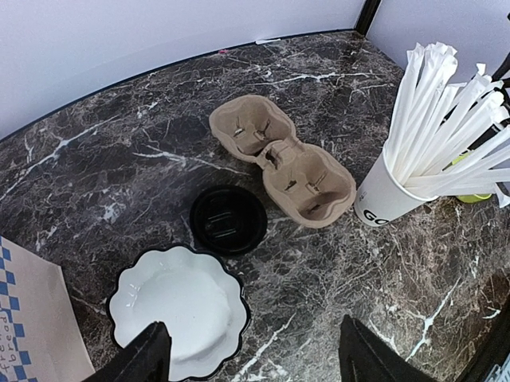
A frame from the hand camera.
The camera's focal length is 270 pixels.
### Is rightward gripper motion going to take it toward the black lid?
No.

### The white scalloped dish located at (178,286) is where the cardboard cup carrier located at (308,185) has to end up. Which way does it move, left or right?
left

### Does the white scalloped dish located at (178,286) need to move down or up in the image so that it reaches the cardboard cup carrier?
up

